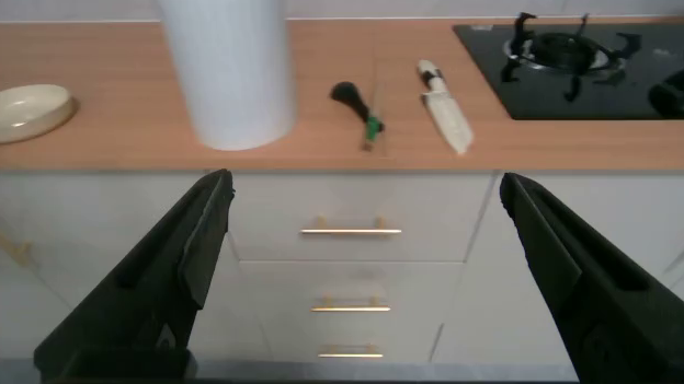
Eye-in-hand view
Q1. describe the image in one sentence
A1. A gripper with two black fingers faces a kitchen counter with a wood-look top holding a cream dish, a white cylinder, a few utensils and a black gas hob, above pale drawers with gold-coloured handles.

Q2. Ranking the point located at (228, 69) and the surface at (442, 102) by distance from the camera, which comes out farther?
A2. surface at (442, 102)

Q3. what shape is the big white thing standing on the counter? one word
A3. Cylindrical

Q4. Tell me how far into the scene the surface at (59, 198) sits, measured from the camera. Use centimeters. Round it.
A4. 52

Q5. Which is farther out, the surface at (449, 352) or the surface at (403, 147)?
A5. surface at (449, 352)

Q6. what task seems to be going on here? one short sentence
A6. The open gripper is facing the kitchen drawers and counter, but the exact task isn't clear.

